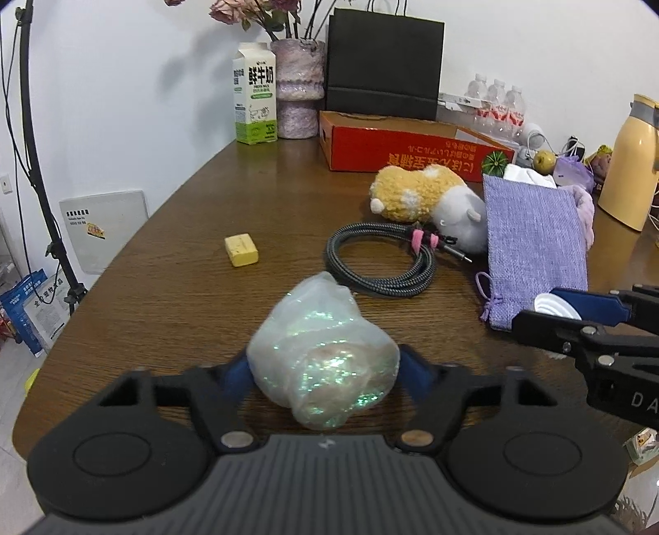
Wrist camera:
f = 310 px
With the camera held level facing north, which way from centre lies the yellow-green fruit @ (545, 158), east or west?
East
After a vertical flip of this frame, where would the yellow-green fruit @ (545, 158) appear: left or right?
Right
